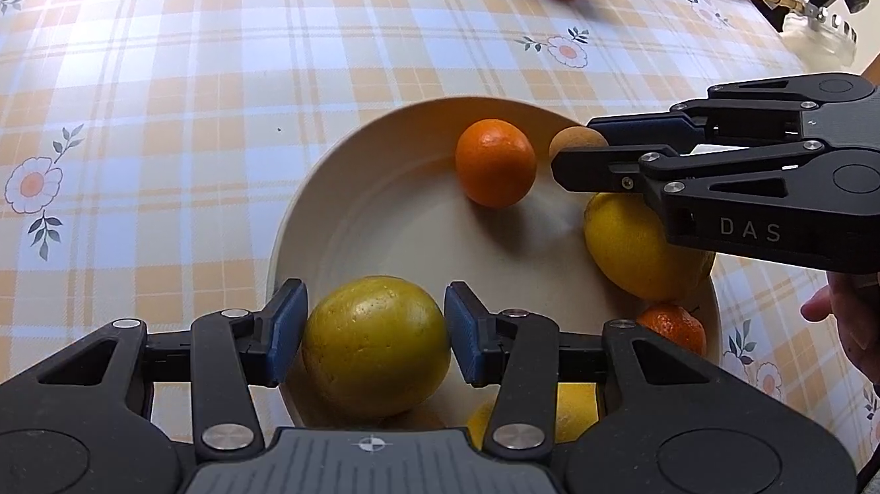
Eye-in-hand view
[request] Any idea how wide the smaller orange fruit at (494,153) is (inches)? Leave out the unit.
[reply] 1.3
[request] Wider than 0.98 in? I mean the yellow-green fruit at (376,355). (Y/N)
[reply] Y
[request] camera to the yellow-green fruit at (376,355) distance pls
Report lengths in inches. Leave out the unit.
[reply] 4.6
